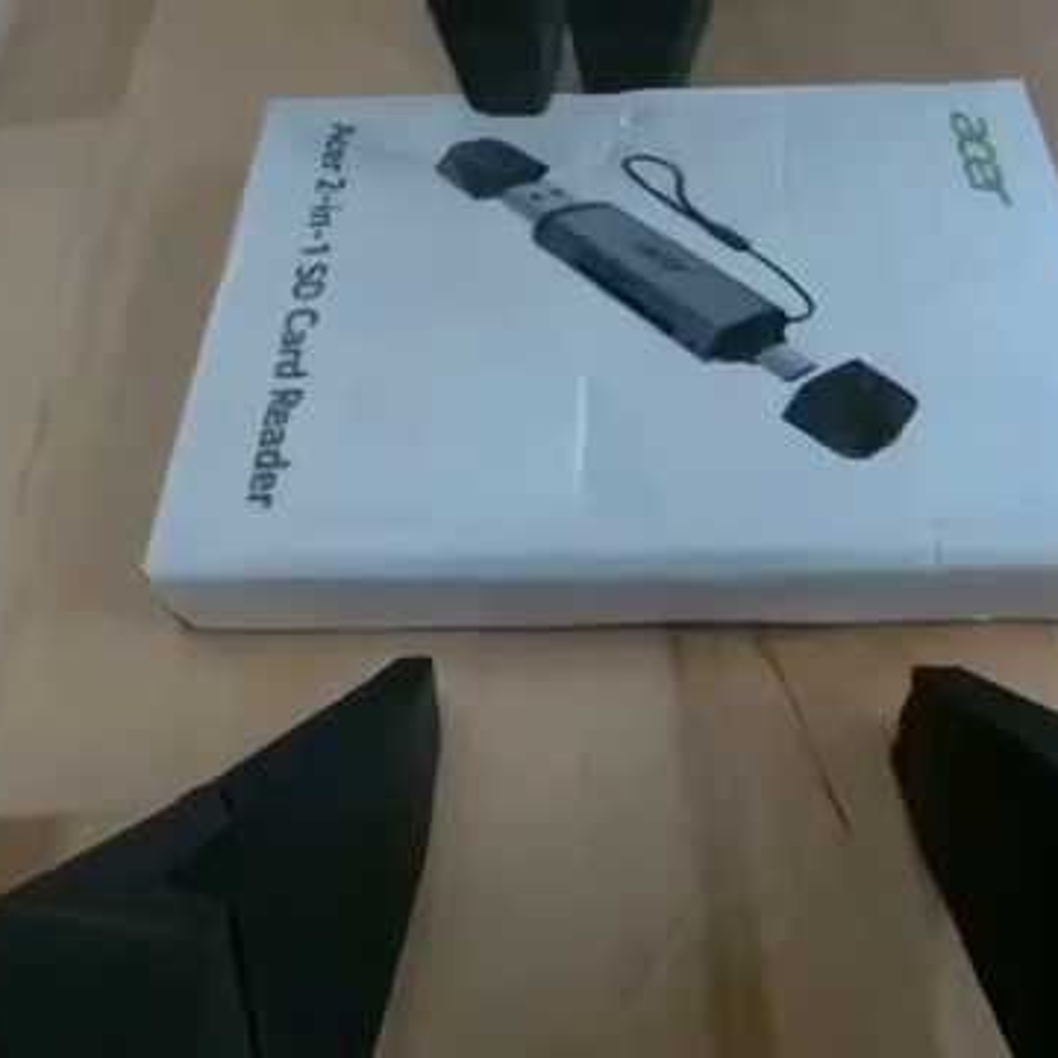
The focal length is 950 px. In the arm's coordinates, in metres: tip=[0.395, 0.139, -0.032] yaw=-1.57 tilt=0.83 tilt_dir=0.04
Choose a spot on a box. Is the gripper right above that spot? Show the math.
Box: pixel (530, 430)
Going straight down, the gripper lands at: (678, 698)
Offset right in the picture ≈ -0.016 m
Offset up in the picture ≈ 0.026 m
Picture right, in the arm's axes = (cos(yaw), sin(yaw)) = (cos(-1.57), sin(-1.57)) = (0.001, -1.000)
Picture up, in the arm's axes = (-sin(yaw), cos(yaw)) = (1.000, 0.001)
Move = offset right × picture right + offset up × picture up = -0.016 × (0.001, -1.000) + 0.026 × (1.000, 0.001) = (0.026, 0.016) m
Goal = tip + move = (0.395, 0.139) + (0.026, 0.016) = (0.421, 0.155) m
Length of the move = √(0.026² + 0.016²) = 0.031 m
Lined up (within 0.02 m)? 0.031 ≥ 0.02, so no
